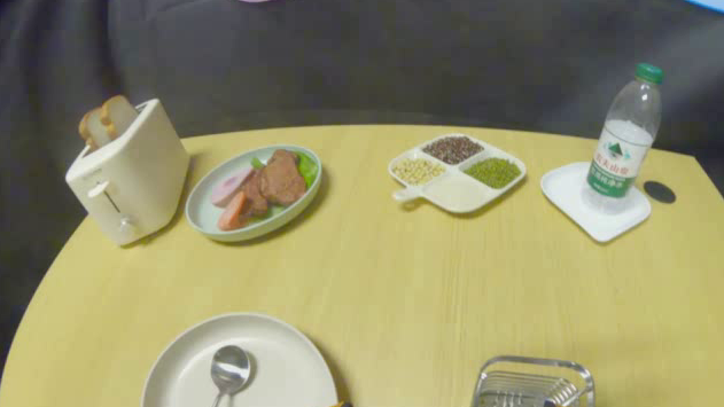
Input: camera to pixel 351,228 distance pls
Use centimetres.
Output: 47.4 centimetres
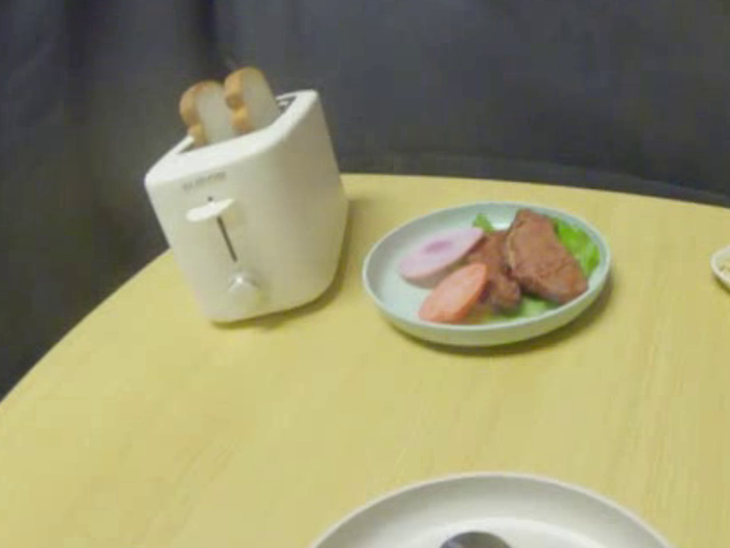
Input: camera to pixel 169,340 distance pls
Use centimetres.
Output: 53.4 centimetres
